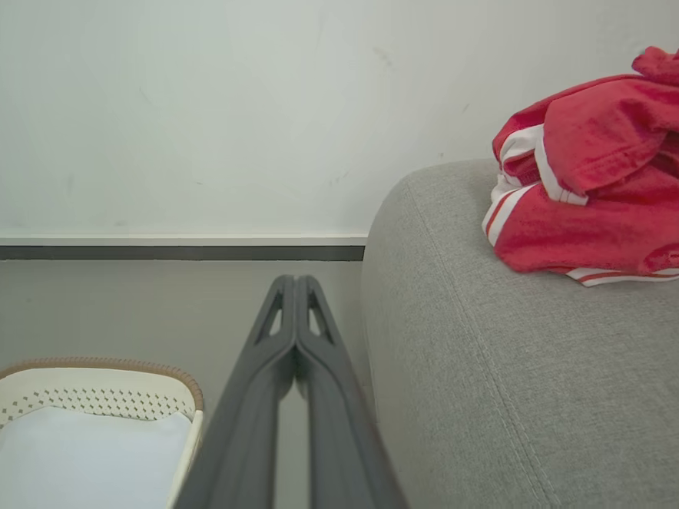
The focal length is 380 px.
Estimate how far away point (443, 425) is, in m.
0.26
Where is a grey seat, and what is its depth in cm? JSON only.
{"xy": [538, 386], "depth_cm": 22.3}
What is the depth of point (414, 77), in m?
0.64
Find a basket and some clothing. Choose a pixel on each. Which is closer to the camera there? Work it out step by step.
Basket: at (78, 386), depth ~ 49.3 cm
Clothing: at (623, 178), depth ~ 23.7 cm
Compare the depths: 23.7 < 49.3
Closer to the camera: clothing
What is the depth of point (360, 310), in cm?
74.3
